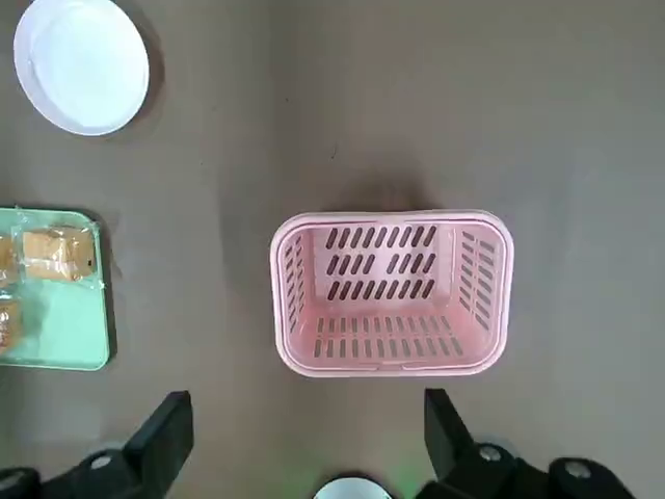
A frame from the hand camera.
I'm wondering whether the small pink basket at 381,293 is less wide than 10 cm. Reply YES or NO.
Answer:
NO.
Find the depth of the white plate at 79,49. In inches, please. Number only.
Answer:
21.6
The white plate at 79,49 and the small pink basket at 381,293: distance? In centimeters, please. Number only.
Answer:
55.1
